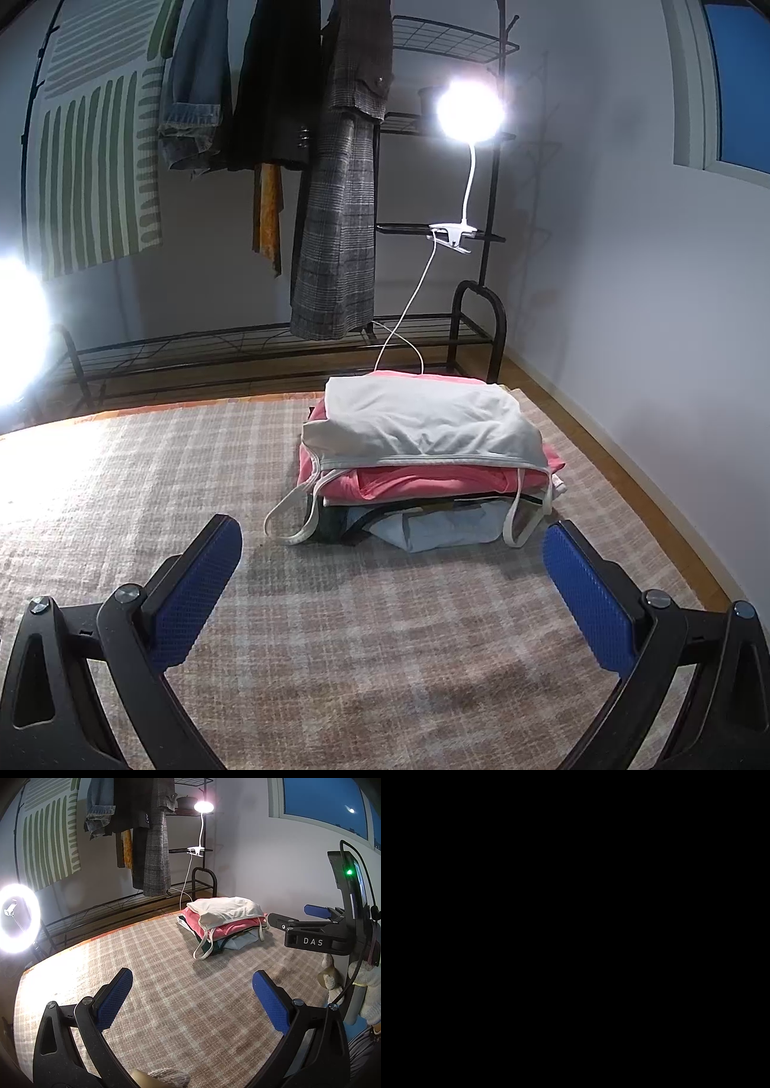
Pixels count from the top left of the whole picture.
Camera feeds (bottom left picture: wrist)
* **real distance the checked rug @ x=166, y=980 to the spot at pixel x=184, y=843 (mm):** 1434
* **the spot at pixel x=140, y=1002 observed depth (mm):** 273
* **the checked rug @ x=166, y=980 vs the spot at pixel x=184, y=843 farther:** spot at pixel x=184, y=843
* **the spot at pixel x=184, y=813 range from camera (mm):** 759
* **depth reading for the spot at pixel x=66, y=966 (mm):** 336
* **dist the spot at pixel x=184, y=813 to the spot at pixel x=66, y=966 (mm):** 1053
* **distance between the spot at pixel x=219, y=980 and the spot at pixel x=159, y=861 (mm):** 604
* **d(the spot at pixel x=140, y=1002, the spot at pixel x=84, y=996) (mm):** 154
